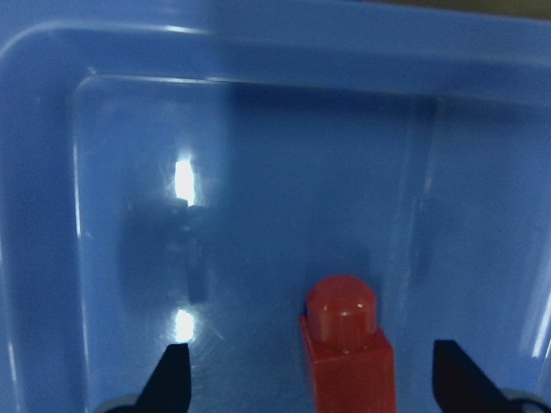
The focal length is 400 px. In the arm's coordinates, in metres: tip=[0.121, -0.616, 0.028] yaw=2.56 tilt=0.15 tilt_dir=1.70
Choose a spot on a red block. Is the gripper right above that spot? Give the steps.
Red block: pixel (350, 353)
Spot straight below the gripper: (308, 351)
Offset right in the picture ≈ 0.015 m
Offset up in the picture ≈ 0.004 m
Picture right, in the arm's axes = (cos(yaw), sin(yaw)) = (cos(2.56), sin(2.56)) = (-0.836, 0.549)
Picture up, in the arm's axes = (-sin(yaw), cos(yaw)) = (-0.549, -0.836)
Move = offset right × picture right + offset up × picture up = 0.015 × (-0.836, 0.549) + 0.004 × (-0.549, -0.836) = (-0.015, 0.005) m
Goal = tip + move = (0.121, -0.616) + (-0.015, 0.005) = (0.106, -0.611) m
Distance to move = √((-0.015)² + 0.005²) = 0.016 m
Lined up (within 0.02 m)? 0.016 < 0.02, so yes
